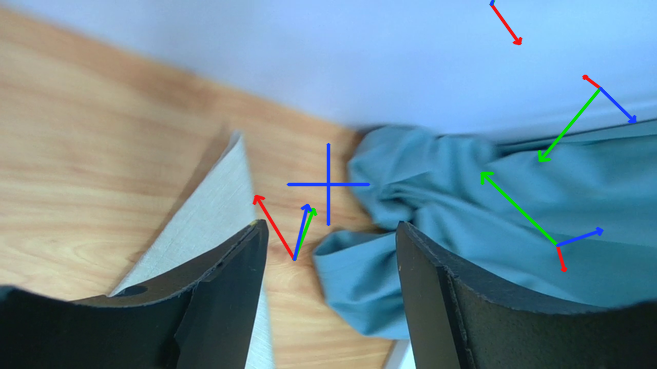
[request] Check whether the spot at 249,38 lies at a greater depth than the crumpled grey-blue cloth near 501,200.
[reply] No.
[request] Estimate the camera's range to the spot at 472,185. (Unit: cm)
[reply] 34.7
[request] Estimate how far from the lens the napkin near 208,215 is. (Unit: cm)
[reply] 26.0
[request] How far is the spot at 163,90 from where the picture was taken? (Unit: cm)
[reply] 25.5
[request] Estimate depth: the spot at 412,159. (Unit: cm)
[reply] 32.7
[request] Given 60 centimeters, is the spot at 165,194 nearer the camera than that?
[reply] Yes.
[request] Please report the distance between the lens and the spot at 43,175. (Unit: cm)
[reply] 20.8
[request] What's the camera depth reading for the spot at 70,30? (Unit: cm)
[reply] 22.3
